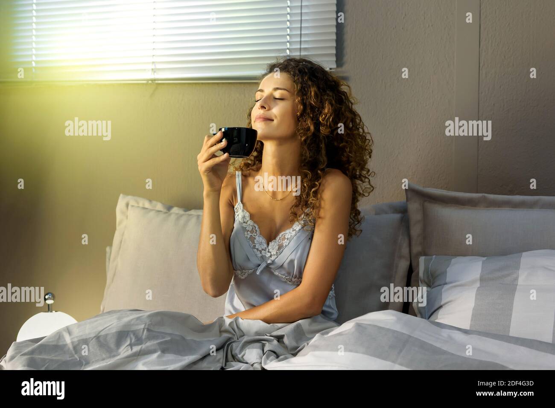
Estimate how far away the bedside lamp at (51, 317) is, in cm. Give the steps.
Edge pixels: (16, 340), (76, 321)
Physical span ~ 22.3 cm
Apparent span = sqrt((76 - 16)**2 + (340 - 321)**2) = 63 px
Focal length ~ 500 px
Depth = focal length * physical span / apparent span = 500 * 22.3 / 63 = 177.0 cm
